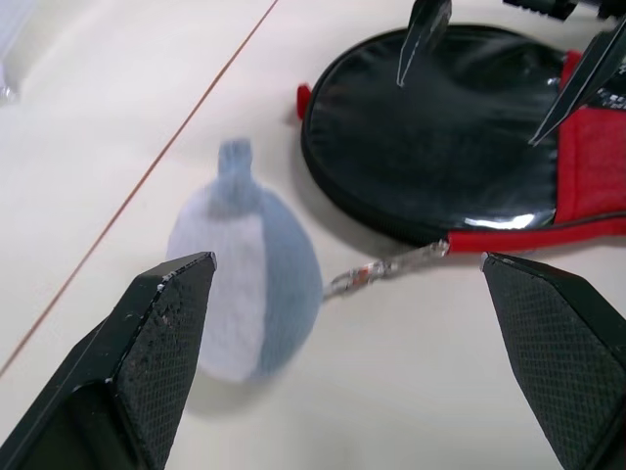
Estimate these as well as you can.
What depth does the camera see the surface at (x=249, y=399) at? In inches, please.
6.8 inches.

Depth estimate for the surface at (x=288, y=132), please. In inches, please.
10.6 inches.

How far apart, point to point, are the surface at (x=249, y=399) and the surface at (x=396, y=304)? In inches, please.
3.3 inches.

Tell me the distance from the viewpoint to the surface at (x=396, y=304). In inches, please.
7.8 inches.

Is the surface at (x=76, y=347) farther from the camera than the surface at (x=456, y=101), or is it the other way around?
The surface at (x=456, y=101).

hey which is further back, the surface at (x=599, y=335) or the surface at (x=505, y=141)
The surface at (x=505, y=141).

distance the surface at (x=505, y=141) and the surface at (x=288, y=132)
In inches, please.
5.5 inches.

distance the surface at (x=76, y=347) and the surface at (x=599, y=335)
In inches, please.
3.3 inches.

